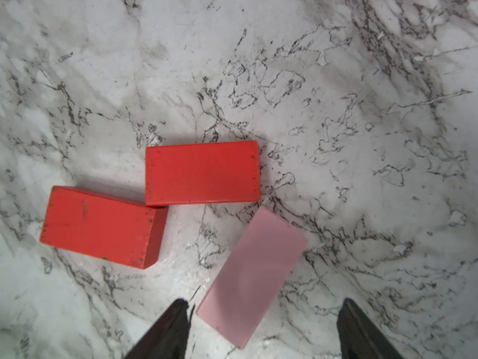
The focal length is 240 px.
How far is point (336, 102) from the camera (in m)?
0.139
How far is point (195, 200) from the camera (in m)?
0.125
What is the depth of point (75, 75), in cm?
15.1
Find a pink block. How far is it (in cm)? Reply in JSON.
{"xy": [262, 260], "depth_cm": 12.0}
